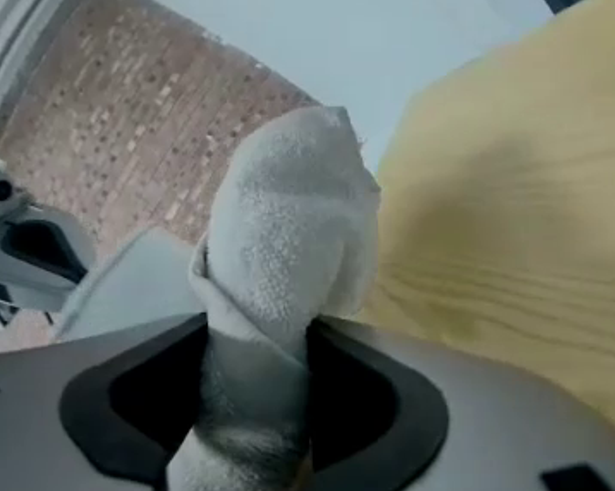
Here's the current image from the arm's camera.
Q1. farther from camera: the point at x=213, y=366 than the point at x=67, y=126?
A1. No

Q2. how far away is the point at x=148, y=95 from the camera in this shot
Round it.
A2. Estimated at 111cm.

Q3. Which is closer: the point at x=234, y=18, the point at x=469, y=72?
A3. Pretty sure it's the point at x=469, y=72.

Q4. Depth estimate for the point at x=172, y=127, please. Round it.
A4. The point at x=172, y=127 sits about 121cm away.

Q5. Would the point at x=91, y=297 be more than 5.7cm from the camera in this shot?
A5. Yes

